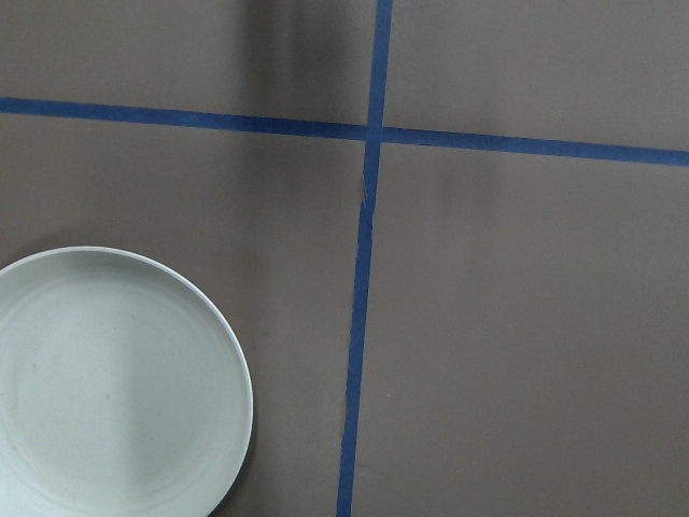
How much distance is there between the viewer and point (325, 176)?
330mm

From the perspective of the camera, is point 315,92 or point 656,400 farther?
point 656,400

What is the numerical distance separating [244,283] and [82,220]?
4.55 inches

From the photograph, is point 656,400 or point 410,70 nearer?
point 410,70

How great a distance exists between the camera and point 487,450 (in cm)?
35.0

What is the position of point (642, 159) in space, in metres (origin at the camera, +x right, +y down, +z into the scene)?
(0.201, -0.065, 0.335)

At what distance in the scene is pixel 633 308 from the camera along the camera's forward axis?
0.34 metres

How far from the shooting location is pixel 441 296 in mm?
339

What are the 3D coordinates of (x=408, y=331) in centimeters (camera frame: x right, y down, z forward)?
(4.4, 5.1, 34.1)

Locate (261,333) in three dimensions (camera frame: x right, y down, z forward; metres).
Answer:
(-0.057, 0.053, 0.340)

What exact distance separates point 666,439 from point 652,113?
0.23 meters

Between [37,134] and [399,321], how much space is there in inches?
10.63

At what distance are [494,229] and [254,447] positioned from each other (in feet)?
0.74

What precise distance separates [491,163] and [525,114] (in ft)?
0.13

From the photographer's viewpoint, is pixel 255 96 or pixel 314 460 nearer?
pixel 255 96

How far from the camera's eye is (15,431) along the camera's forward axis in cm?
33.5

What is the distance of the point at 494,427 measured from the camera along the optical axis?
34.8 cm

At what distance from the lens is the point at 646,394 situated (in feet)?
1.15

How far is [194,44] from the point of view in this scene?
321mm

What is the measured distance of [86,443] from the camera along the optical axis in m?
0.34

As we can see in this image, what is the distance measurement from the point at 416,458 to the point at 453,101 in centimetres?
24.6
